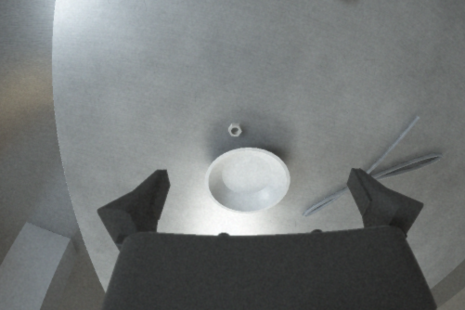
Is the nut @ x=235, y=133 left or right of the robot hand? left
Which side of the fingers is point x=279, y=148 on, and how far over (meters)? 0.022 m to the right
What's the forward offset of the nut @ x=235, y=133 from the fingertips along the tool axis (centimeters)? 7.5 cm
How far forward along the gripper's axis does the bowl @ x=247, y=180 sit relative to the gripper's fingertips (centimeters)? 7.3 cm
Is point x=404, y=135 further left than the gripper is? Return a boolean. false
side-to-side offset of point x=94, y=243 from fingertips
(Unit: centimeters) 22.9 cm to the left
